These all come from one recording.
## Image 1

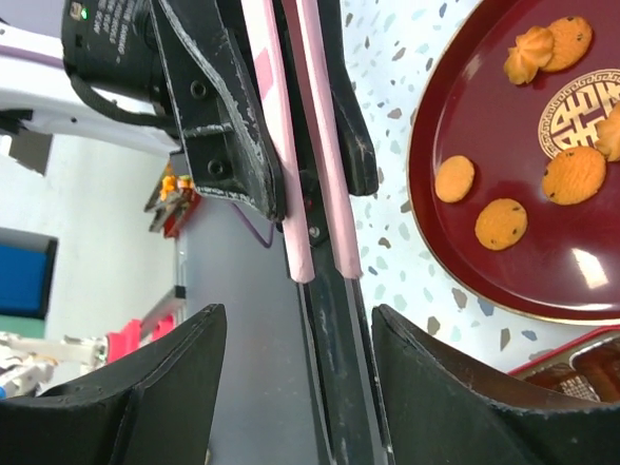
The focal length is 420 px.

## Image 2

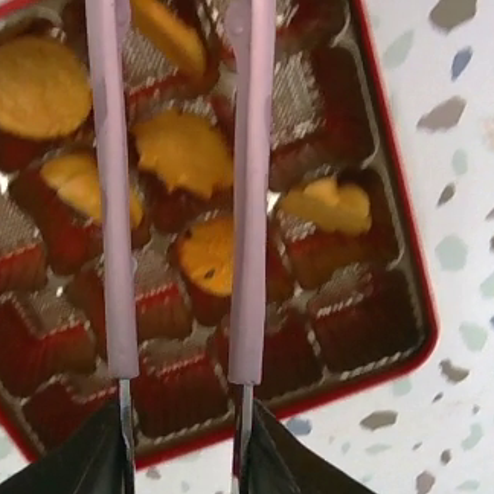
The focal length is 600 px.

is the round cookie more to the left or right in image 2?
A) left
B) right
A) left

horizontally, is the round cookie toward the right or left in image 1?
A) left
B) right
B) right

